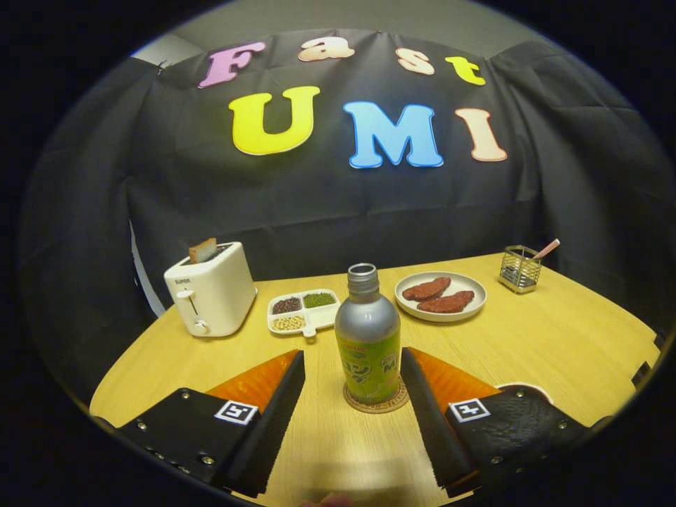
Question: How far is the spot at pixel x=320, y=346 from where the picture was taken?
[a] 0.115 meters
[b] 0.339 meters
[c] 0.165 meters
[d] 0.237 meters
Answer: b

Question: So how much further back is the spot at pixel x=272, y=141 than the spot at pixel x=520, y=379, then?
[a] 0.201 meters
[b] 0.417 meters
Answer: b

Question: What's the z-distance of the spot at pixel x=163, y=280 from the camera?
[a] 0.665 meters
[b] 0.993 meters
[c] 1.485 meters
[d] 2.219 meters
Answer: a

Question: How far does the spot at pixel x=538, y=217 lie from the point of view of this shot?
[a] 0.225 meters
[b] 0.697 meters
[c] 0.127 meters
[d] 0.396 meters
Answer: b

